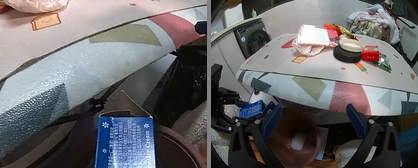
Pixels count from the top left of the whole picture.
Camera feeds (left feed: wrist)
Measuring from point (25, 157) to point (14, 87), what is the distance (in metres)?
0.31

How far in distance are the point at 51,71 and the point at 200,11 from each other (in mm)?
312

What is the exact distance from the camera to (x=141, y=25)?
22.6 centimetres

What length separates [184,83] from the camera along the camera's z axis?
2.817 ft

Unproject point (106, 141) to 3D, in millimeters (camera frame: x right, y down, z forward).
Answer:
(2, 38, 113)

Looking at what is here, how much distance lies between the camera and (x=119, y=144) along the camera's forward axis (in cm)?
11.1

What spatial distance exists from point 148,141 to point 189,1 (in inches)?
13.69

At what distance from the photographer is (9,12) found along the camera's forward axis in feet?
0.85

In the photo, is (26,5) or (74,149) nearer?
(26,5)

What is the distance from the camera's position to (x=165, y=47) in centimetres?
21.2

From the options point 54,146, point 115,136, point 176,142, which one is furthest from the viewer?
point 54,146

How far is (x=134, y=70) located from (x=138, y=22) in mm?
85

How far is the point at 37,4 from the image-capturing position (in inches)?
8.75

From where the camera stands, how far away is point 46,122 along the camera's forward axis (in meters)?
0.14

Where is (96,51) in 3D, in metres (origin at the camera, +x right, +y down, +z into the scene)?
(-0.008, -0.035, 0.185)

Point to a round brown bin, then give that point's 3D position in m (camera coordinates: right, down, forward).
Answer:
(185, 156), at (0.150, 0.129, 0.276)

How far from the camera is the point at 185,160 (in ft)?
0.91

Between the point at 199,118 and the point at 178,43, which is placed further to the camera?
the point at 199,118
